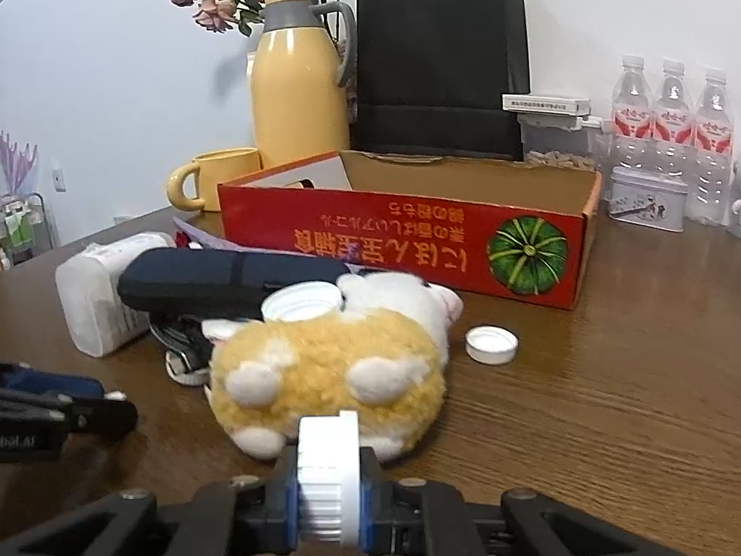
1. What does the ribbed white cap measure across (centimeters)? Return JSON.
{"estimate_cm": 1.4}
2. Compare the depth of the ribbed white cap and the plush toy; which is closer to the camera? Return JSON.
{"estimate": "ribbed white cap"}
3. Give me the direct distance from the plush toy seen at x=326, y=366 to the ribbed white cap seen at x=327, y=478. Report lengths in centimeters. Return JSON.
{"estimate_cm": 9.5}
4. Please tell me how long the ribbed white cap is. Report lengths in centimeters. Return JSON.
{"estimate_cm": 3.0}
